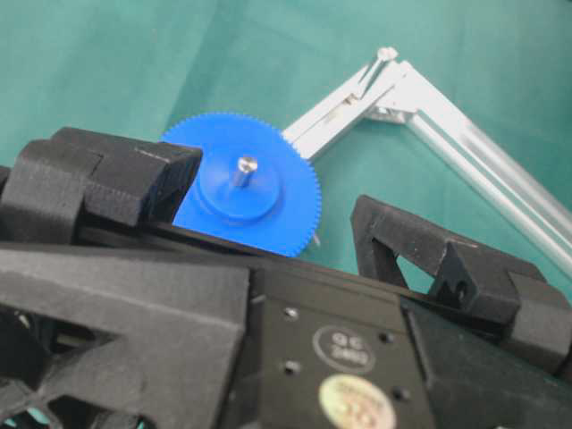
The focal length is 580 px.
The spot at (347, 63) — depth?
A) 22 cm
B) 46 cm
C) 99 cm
B
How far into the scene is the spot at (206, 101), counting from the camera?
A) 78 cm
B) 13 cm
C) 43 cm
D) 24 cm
C
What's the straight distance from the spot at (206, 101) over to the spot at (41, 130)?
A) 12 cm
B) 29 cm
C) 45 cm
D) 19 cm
A
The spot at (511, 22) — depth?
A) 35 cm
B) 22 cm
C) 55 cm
C
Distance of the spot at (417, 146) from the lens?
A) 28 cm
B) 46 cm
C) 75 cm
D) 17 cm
B
